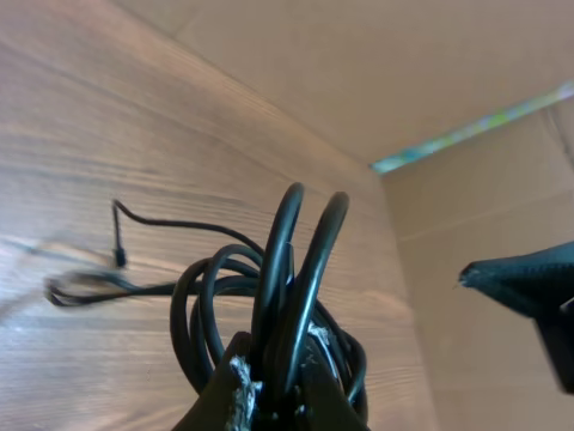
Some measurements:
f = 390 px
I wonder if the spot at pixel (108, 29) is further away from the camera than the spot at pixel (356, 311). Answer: no
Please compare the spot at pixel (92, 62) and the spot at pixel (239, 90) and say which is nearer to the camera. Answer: The spot at pixel (92, 62) is nearer.
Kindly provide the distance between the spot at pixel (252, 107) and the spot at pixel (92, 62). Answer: approx 12 in
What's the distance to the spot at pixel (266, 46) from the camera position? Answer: 27 in.
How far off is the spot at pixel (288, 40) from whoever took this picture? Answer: Close to 26 in.
